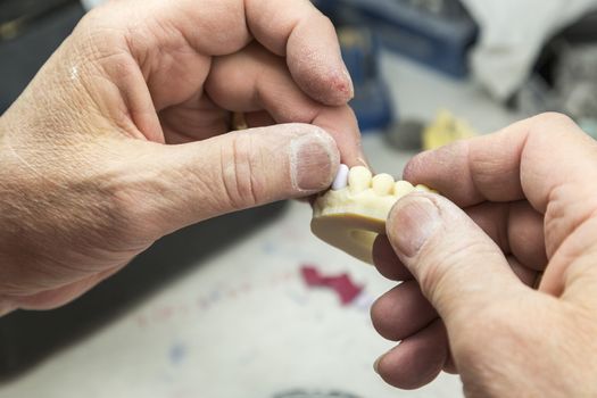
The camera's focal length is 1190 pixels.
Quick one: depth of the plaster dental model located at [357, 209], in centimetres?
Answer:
37.5 centimeters
